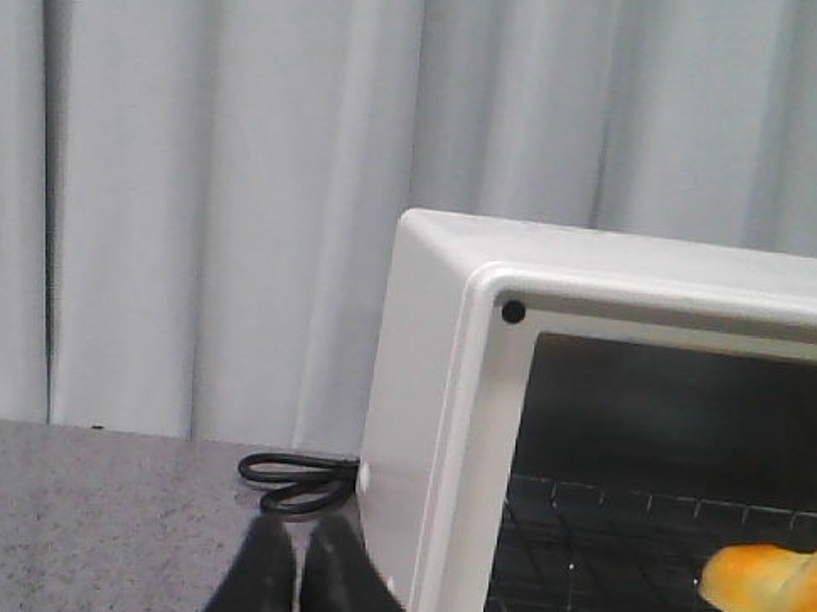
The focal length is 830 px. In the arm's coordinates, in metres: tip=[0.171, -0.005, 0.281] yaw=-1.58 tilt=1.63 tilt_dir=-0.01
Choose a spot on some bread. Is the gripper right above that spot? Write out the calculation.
Bread: at (782, 592)
Going straight down, the gripper lands: below the image
Gap right in the image ~ 0.179 m
Gap up in the image ~ 0.158 m
Image right, in the arm's axes = (cos(yaw), sin(yaw)) = (cos(-1.58), sin(-1.58)) = (-0.009, -1.000)
Image up, in the arm's axes = (-sin(yaw), cos(yaw)) = (1.000, -0.009)
Move = gap right * image right + gap up * image up = 0.179 * (-0.009, -1.000) + 0.158 * (1.000, -0.009) = (0.156, -0.180) m
Goal = tip + move = (0.171, -0.005) + (0.156, -0.180) = (0.327, -0.185) m
Length of the move = sqrt(0.156**2 + (-0.180)**2) = 0.238 m
Lined up (within 0.02 m)? 0.238 >= 0.02, so no
